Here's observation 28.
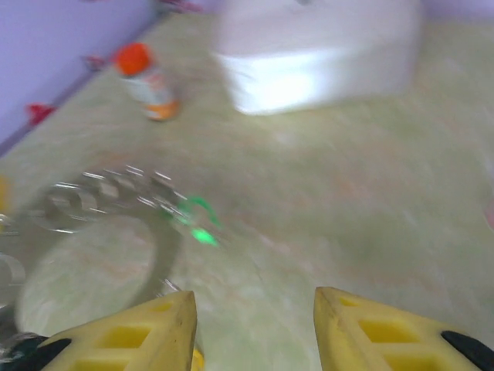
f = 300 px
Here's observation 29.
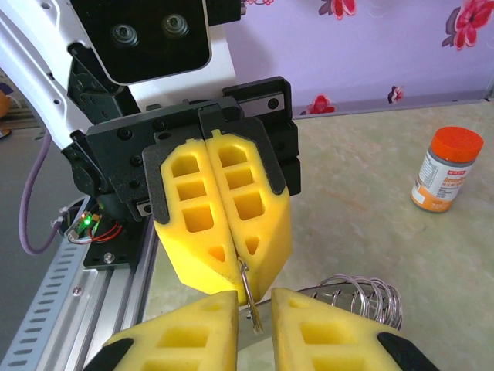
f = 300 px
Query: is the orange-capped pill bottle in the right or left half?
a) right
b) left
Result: a
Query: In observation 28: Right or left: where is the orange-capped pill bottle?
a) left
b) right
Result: a
